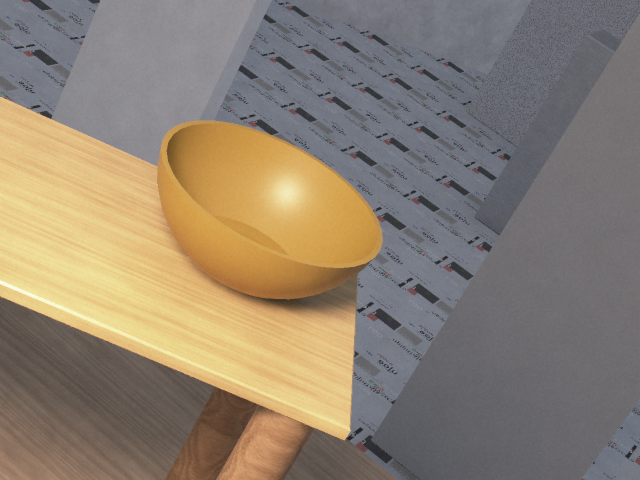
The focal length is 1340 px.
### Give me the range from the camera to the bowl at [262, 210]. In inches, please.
28.3 inches.

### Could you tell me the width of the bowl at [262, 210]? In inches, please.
4.4 inches.

